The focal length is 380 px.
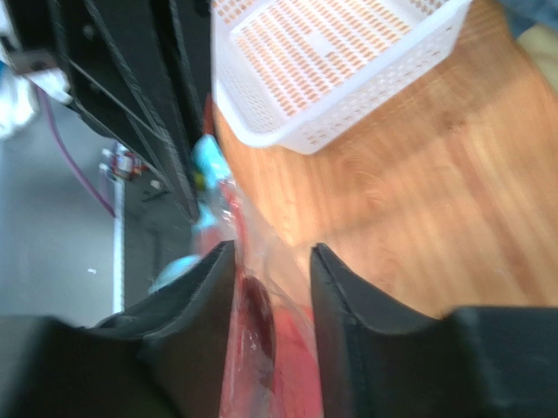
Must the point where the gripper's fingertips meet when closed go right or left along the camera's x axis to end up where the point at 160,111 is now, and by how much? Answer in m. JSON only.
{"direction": "left", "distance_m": 0.038}

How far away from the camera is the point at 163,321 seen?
74mm

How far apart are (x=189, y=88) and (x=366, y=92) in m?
0.249

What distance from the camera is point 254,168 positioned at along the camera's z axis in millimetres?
460

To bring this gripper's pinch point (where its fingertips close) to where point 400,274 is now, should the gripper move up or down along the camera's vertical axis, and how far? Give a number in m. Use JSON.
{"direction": "down", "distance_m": 0.043}

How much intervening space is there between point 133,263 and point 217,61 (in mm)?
281

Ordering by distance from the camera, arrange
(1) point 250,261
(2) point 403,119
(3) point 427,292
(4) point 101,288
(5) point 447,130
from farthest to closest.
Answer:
(4) point 101,288
(2) point 403,119
(5) point 447,130
(3) point 427,292
(1) point 250,261

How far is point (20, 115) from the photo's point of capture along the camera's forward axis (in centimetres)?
77.4

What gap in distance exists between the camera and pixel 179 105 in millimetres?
134

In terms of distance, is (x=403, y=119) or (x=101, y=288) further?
(x=101, y=288)

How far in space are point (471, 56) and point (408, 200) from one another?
0.169 m

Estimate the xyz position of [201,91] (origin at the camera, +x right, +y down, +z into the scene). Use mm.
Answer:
(-28, -43, 136)

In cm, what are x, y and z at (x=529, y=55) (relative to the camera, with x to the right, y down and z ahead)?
(23.5, -14.4, 35.1)

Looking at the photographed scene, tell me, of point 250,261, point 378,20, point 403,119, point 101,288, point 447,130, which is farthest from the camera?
point 101,288

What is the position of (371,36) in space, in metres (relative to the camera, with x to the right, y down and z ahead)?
(0.110, -0.205, 0.446)

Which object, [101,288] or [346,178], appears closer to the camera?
[346,178]

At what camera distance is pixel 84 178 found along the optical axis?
0.604 m

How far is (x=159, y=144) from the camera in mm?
150

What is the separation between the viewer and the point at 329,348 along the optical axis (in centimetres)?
9.7

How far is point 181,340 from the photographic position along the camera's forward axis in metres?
0.069

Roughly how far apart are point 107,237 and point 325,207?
32.5 cm

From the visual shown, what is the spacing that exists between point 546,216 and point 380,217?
134 millimetres

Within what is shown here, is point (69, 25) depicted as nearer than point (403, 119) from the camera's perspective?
Yes

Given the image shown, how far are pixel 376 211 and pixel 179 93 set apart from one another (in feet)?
0.912

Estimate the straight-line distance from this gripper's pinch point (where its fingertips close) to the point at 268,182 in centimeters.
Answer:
29.9

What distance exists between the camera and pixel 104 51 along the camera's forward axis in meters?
0.145

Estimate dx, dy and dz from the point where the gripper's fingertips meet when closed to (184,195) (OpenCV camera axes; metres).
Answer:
(-0.035, -0.022, 0.003)
